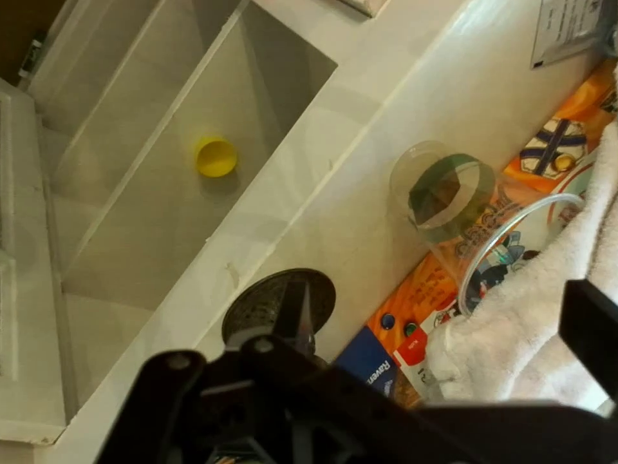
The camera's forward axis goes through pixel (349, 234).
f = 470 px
<question>With the camera at the origin and axes x right, y down, z forward, what are the coordinates of the yellow cup in inches?</question>
<answer>(-7.4, -4.5, 26.2)</answer>
